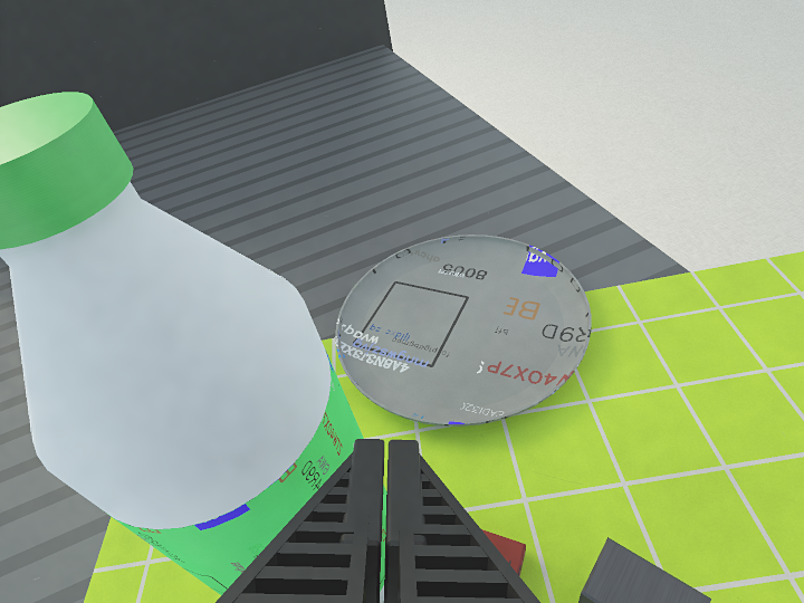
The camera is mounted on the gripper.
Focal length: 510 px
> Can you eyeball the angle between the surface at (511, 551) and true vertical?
90 deg.
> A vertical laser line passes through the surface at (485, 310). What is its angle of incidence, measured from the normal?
0 deg.
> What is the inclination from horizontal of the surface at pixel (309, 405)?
90 deg.
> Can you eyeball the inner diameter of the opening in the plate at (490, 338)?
0.143 m.
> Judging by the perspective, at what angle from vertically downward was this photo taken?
46 deg.
